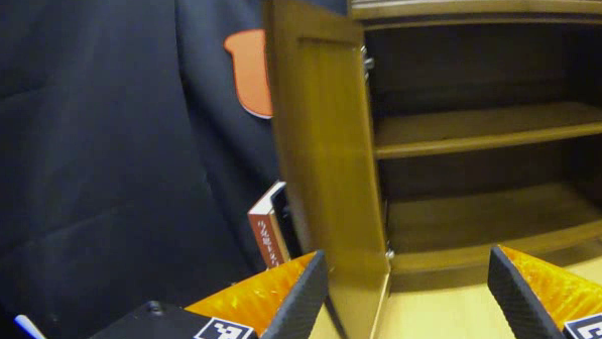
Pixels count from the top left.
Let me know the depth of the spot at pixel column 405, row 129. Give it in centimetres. Maybe 58.8 centimetres.
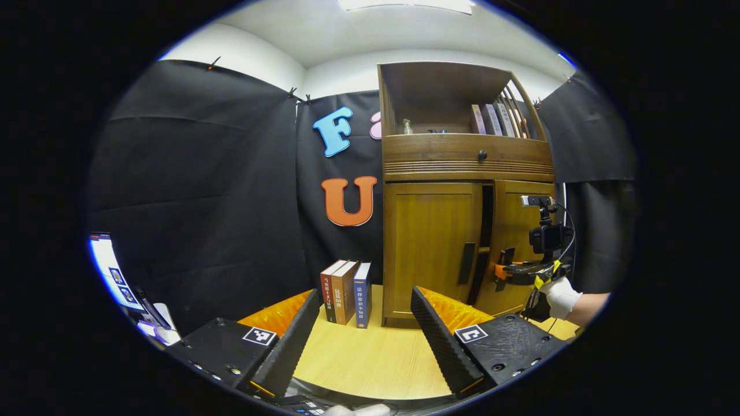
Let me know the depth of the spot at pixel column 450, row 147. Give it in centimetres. Maybe 45.3 centimetres.
